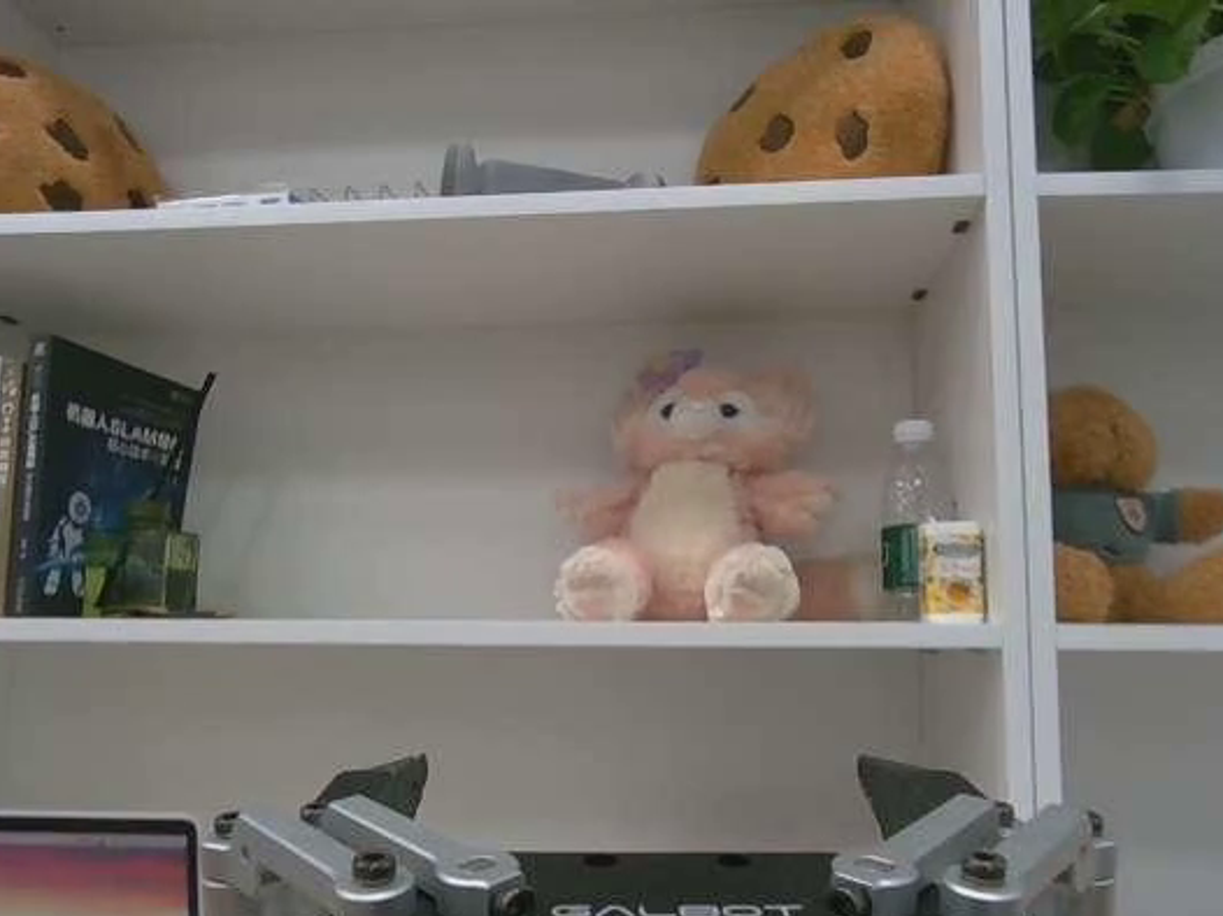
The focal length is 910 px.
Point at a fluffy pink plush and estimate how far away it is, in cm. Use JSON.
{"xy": [675, 547], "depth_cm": 78.7}
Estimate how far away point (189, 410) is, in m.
0.97
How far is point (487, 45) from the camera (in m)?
1.01
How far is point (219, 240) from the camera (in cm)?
77.9
